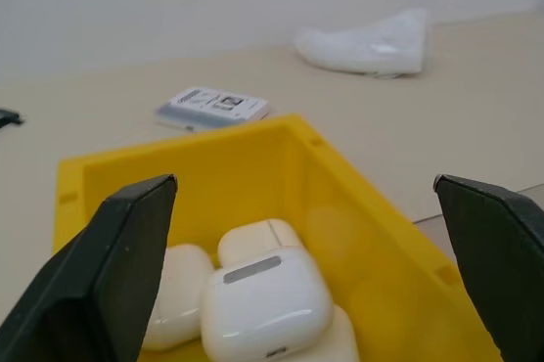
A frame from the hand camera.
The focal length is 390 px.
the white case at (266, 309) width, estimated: 2.0 in
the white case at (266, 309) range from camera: 5.7 in
